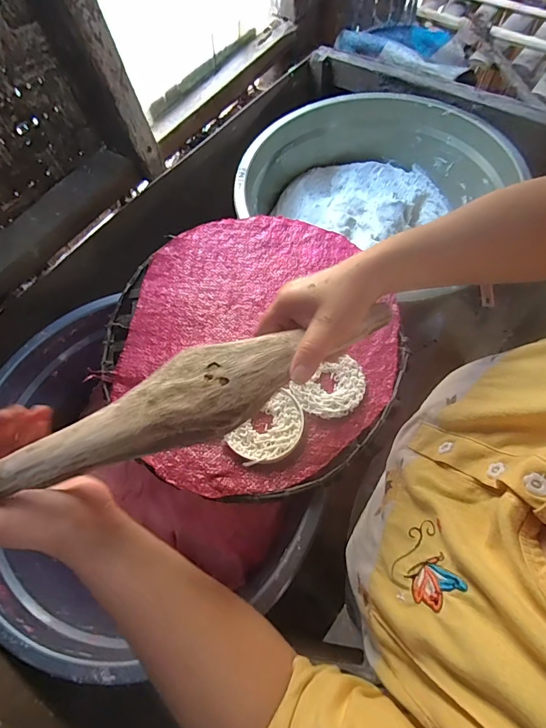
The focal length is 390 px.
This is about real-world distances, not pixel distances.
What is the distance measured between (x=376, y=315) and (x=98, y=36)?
1.700ft

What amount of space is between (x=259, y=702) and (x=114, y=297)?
44.7 centimetres

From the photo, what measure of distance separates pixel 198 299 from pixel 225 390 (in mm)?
249

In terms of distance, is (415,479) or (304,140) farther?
(304,140)

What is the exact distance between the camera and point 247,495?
392 mm

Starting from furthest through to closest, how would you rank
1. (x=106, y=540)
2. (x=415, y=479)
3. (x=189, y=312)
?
(x=189, y=312) > (x=415, y=479) > (x=106, y=540)

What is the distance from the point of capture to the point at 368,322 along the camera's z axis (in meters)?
0.327

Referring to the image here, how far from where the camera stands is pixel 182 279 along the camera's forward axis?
1.677ft

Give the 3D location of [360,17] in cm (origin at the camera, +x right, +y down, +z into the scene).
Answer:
(17.6, -70.2, 80.2)

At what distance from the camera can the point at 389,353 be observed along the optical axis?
1.458 ft

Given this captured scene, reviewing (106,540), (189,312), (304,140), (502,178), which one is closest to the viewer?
(106,540)

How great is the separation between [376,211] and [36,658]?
0.747m

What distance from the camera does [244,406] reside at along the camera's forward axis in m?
0.282

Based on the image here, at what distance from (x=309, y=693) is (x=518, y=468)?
0.625 ft

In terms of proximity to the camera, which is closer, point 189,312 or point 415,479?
point 415,479

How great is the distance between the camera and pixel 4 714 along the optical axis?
0.995ft

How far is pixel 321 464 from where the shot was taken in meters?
0.403

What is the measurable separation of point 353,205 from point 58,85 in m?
0.492

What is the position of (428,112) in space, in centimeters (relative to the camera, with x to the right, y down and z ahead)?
(25.5, -41.4, 65.4)

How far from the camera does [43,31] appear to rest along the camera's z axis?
0.514 metres

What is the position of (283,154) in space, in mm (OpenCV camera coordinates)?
(17, -354, 666)

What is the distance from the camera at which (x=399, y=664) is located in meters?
0.248

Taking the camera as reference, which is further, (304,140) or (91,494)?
(304,140)
